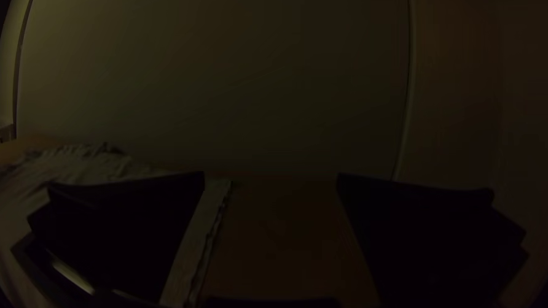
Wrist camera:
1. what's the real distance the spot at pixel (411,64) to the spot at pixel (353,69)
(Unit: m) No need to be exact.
~0.25 metres
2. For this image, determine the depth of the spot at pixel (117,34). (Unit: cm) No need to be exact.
~45 centimetres
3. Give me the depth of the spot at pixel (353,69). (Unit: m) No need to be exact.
~0.56 metres
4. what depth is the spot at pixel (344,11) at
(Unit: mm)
~507 millimetres
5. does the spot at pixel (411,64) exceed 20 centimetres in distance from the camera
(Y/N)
Y
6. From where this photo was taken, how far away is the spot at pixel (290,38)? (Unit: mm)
~521 millimetres
